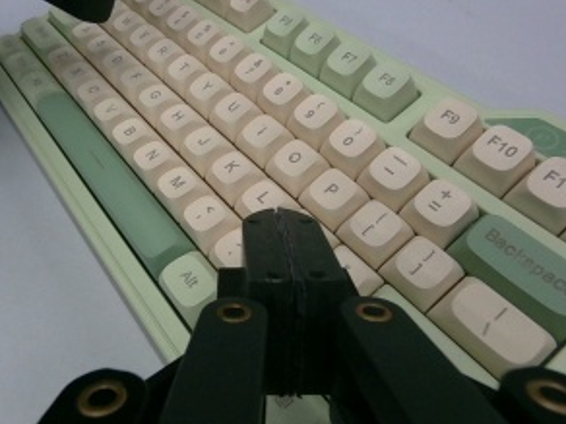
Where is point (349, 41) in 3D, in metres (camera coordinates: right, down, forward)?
(0.028, -0.072, 0.182)

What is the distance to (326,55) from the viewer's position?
177 millimetres

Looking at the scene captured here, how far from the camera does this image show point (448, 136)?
14.6 cm

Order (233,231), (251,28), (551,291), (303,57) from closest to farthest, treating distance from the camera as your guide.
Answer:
(551,291)
(233,231)
(303,57)
(251,28)

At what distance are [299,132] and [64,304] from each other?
0.117 meters

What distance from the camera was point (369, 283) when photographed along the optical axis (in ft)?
0.421

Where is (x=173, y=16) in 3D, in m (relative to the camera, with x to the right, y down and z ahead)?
(-0.055, -0.098, 0.207)

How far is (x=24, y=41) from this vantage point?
225 millimetres

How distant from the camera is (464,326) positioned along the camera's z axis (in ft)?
0.388

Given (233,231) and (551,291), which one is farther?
(233,231)

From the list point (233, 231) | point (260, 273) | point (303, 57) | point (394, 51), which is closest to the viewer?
point (260, 273)

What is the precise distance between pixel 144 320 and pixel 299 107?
96 millimetres

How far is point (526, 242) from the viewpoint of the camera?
0.411 ft

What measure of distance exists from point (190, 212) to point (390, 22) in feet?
0.552

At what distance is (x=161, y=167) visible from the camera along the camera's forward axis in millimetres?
160

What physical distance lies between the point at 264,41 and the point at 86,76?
0.088m

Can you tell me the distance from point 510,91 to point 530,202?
93 millimetres

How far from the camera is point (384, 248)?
0.133 meters

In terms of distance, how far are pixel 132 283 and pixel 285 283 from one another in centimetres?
8.4

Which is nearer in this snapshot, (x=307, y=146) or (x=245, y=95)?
(x=307, y=146)

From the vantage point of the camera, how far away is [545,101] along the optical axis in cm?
19.9

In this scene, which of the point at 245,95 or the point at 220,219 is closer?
the point at 220,219

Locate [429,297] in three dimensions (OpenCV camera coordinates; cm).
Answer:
(4.1, 2.4, 12.5)
